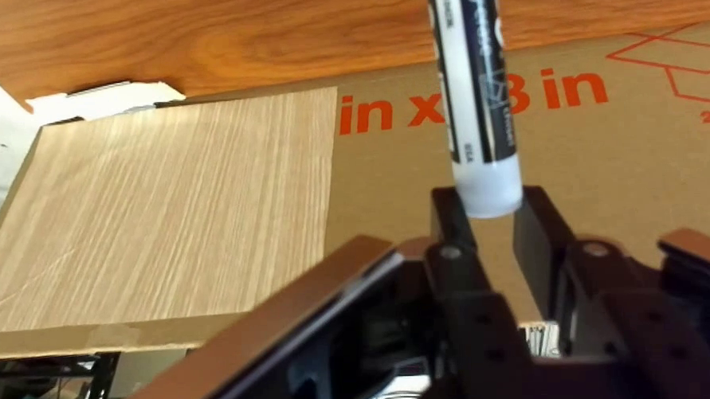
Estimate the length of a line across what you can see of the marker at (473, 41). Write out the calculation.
True size ≈ 1.7 cm
Edge pixels: (435, 47), (502, 38)
Size in the image = √((502 - 435)² + (47 - 38)²) = 68 px
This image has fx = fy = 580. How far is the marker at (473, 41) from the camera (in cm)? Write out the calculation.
Distance = focal length · true size / size in the image = 580 · 1.7 / 68 = 14.5 cm
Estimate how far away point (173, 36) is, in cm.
35.4
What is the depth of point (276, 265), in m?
0.311
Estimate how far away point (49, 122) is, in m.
0.418
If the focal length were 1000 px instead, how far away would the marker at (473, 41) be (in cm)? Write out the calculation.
Distance = focal length · true size / size in the image = 1000 · 1.7 / 68 = 25.0 cm
